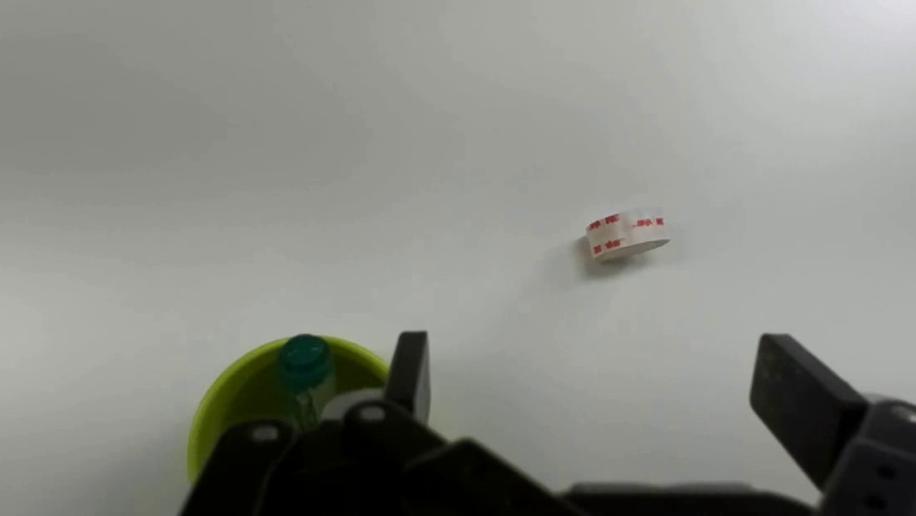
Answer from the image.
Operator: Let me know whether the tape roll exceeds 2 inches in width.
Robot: no
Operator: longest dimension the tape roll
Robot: 1.6 inches
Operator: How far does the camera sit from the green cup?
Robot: 10.9 inches
